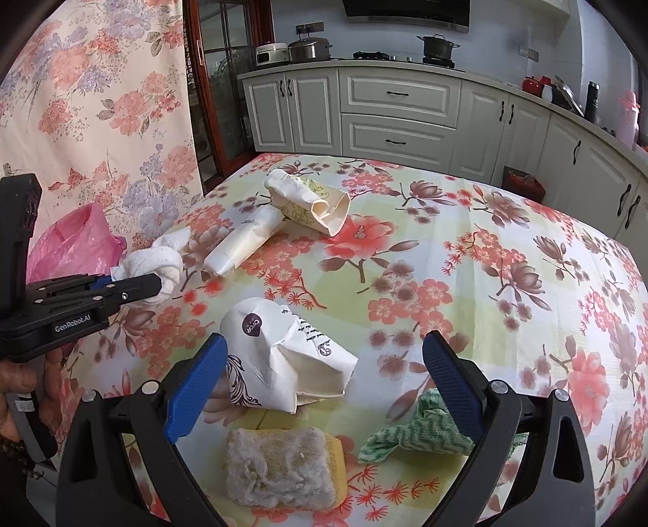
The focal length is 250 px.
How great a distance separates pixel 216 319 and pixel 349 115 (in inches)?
62.84

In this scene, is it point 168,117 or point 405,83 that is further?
point 405,83

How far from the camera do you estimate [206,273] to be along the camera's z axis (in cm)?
23.7

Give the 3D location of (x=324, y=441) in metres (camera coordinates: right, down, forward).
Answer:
(0.000, 0.090, 0.108)

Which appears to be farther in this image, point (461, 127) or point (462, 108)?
point (461, 127)

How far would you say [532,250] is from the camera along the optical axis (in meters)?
0.224

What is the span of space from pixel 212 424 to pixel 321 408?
7.9cm

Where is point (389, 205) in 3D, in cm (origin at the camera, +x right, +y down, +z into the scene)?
(7.7, -7.6, 29.2)

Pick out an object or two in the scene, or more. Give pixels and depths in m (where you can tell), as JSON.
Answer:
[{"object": "white tube", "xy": [243, 243], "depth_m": 0.223}, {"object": "flattened cream carton", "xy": [312, 202], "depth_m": 0.222}, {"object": "dirty yellow sponge", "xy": [283, 466], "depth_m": 0.098}, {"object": "floral curtain", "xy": [93, 101]}, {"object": "green patterned rag", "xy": [421, 429], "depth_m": 0.106}, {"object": "floral cloth", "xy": [486, 275], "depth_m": 0.206}]

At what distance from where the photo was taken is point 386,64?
104.1 cm

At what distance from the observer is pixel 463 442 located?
9.1cm

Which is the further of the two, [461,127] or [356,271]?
[461,127]

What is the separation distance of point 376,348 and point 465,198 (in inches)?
9.94

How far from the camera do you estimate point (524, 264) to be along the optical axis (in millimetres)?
210

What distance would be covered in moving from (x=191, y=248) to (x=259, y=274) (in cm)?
10.8

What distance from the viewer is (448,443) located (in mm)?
95

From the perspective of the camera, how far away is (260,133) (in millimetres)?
1736

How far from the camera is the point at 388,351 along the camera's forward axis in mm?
168
